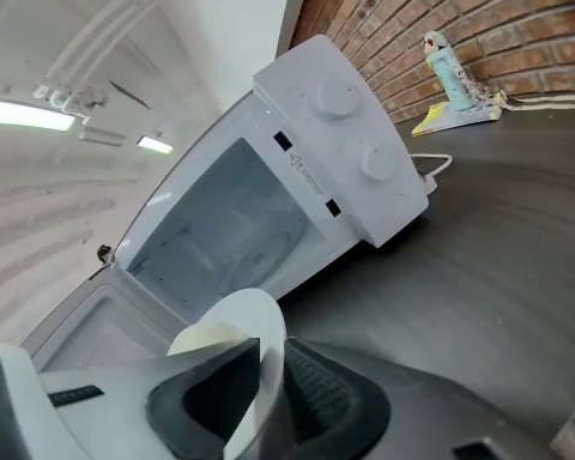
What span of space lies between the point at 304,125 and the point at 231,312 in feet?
0.618

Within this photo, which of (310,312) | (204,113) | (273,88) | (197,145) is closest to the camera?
(273,88)

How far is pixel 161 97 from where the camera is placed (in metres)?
2.207

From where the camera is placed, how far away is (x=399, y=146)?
0.609 feet

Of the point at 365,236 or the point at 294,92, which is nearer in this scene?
the point at 294,92

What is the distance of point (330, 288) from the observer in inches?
9.65

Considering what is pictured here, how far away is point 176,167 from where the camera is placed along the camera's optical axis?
7.80 inches

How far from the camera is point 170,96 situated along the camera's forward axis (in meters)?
2.386

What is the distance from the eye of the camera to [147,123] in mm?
2305

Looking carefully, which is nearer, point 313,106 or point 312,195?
point 313,106

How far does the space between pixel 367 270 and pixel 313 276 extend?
0.092 m

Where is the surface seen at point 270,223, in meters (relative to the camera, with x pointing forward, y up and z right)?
(0.503, 0.019, -0.048)

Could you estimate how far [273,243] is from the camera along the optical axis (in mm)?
397

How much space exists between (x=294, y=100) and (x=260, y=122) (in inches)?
1.97

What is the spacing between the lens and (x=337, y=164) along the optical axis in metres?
0.188

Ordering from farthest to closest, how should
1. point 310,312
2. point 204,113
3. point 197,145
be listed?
point 204,113, point 310,312, point 197,145

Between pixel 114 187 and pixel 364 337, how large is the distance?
5.381 m

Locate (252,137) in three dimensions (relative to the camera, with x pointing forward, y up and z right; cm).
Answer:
(20.1, 11.0, -4.0)

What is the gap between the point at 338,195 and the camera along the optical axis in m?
0.216

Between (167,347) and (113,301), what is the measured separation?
0.116 metres

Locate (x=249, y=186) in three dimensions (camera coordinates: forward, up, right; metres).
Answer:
(0.464, 0.116, -0.097)

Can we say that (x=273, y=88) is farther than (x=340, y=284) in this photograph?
No
